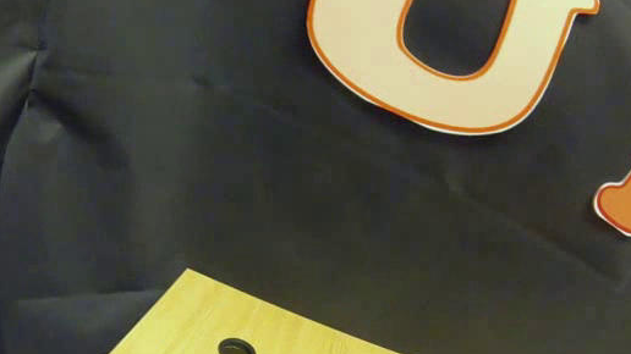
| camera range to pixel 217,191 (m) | 0.593 |
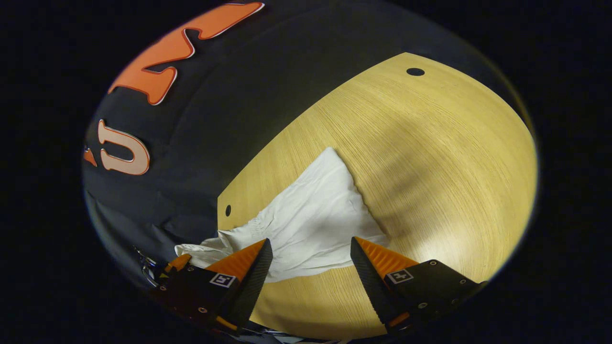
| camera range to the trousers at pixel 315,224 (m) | 0.251 |
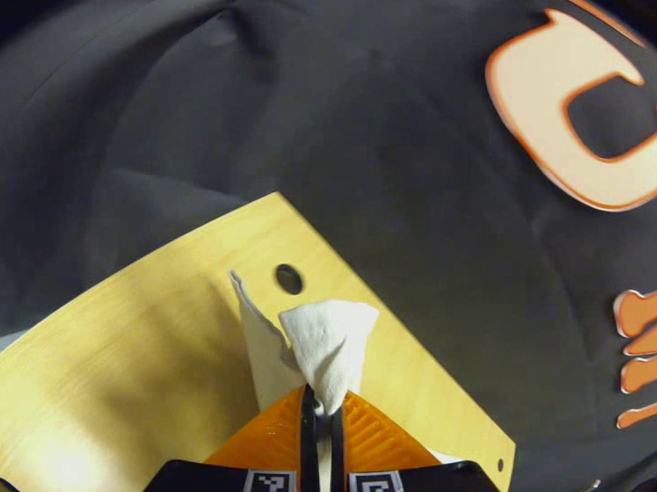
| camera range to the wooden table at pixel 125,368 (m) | 0.220 |
